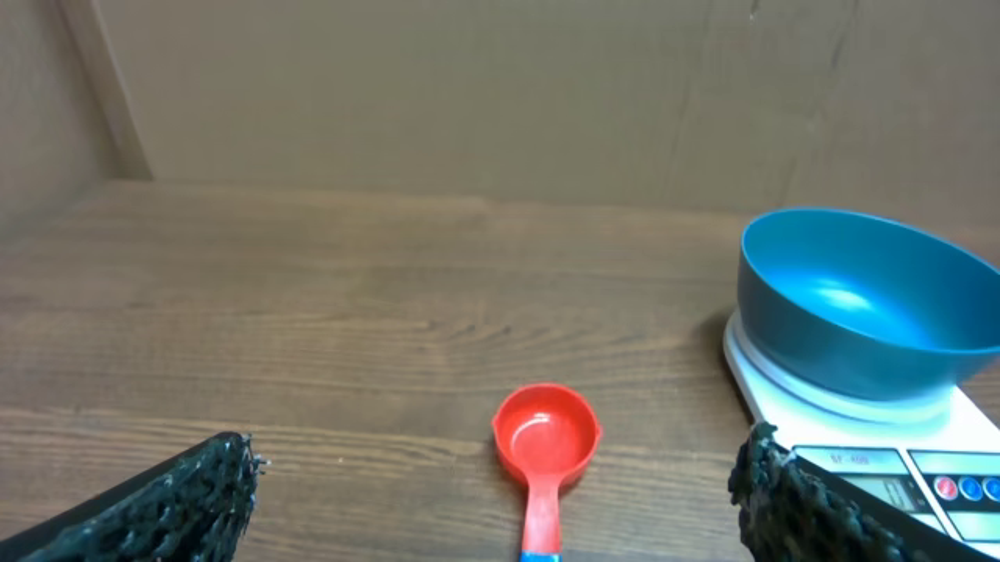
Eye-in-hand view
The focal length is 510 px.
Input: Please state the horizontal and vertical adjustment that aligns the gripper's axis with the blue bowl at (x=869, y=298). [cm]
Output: Right: 29 cm / down: 12 cm.
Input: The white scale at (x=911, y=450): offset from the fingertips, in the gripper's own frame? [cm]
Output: Right: 26 cm / down: 16 cm / forward: 17 cm.
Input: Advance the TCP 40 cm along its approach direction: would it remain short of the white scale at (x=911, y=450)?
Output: No.
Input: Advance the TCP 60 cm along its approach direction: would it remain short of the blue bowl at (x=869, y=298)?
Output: No.
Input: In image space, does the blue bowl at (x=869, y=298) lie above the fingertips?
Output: Yes.
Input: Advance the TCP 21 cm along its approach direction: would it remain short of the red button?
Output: No.
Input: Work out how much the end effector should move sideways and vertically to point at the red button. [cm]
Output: Right: 26 cm / down: 17 cm.
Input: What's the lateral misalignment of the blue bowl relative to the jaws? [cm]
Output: Right: 29 cm.
